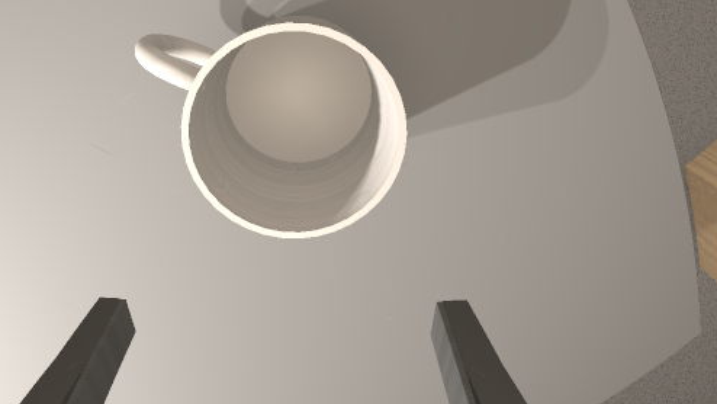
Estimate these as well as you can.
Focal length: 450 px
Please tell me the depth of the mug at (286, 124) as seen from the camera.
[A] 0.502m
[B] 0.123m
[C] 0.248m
C
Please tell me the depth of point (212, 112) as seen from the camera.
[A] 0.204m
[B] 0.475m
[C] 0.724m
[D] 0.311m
A
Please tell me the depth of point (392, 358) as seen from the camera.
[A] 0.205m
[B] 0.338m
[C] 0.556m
B
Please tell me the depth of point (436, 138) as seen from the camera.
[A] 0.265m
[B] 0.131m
A
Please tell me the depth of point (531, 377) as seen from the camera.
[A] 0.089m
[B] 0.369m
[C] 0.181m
B
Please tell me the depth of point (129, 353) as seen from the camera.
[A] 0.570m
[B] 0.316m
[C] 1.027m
B
